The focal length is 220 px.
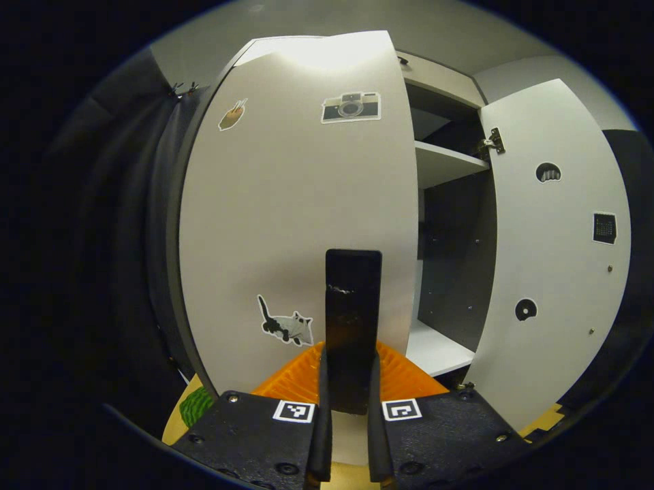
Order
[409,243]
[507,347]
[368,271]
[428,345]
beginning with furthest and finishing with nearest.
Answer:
[428,345] > [507,347] > [409,243] > [368,271]

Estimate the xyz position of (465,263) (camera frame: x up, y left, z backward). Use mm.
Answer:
(-45, -291, -391)

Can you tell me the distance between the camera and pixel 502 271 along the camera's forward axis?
28.1 cm

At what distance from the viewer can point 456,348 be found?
36.8 centimetres

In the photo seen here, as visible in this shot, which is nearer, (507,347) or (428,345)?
(507,347)

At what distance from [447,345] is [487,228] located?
1.007 feet

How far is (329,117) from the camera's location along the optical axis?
0.497ft

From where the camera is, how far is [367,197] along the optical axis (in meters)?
0.148

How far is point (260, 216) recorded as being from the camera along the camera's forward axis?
0.169 m

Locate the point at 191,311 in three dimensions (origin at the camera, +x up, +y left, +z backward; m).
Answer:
(-0.081, 0.151, -0.196)

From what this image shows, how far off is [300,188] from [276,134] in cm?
6.6

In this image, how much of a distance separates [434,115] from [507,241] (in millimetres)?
352

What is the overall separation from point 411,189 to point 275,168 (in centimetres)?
10.7

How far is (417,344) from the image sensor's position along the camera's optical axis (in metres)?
0.422

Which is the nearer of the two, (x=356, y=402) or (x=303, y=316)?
(x=356, y=402)

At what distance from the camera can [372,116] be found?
14.3cm

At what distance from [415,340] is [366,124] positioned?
50.8 cm

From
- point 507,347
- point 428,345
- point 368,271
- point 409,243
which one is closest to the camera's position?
point 368,271

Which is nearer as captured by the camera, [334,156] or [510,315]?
[334,156]

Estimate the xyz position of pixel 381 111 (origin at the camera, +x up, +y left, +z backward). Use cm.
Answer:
(12.3, -4.1, -14.1)

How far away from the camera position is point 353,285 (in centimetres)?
11.3

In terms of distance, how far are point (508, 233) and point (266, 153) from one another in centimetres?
37.1

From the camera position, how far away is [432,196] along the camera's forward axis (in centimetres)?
50.2
